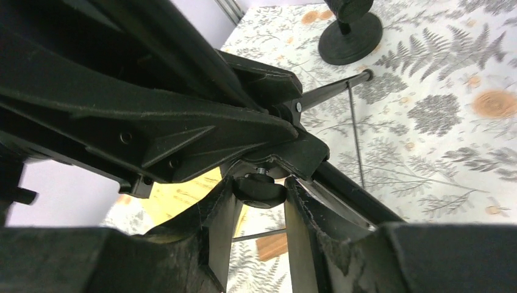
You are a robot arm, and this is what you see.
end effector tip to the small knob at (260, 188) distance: 18 millimetres.
